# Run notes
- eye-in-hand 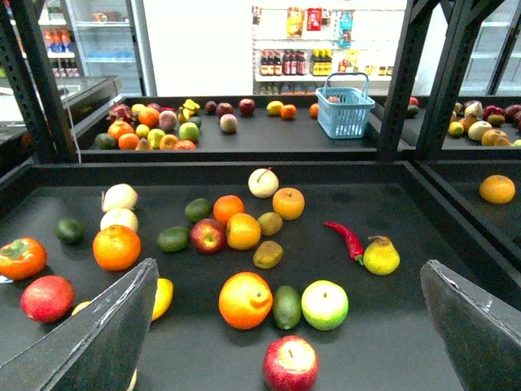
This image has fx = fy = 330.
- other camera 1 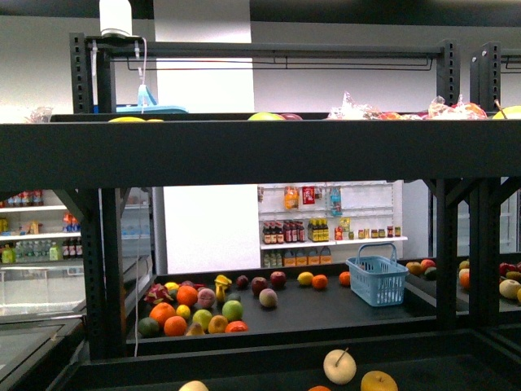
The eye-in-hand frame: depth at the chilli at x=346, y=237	782mm
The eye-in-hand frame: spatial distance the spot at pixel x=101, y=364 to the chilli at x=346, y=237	753mm
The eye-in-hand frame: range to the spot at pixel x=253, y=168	1014mm
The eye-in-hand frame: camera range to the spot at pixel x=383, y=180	1028mm
